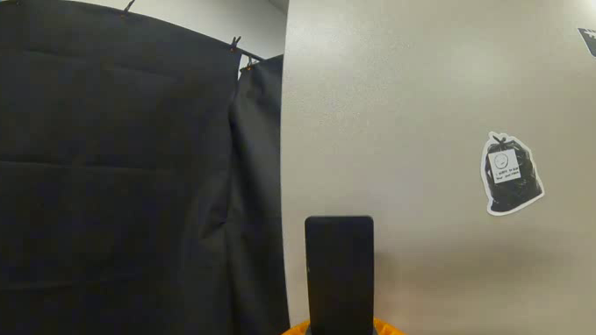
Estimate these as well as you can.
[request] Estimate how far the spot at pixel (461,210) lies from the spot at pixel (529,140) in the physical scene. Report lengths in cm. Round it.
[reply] Just about 7 cm.
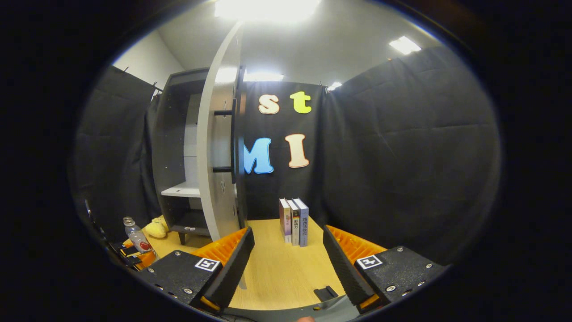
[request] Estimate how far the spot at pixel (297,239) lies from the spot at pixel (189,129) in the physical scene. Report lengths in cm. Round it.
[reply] Just about 90 cm.
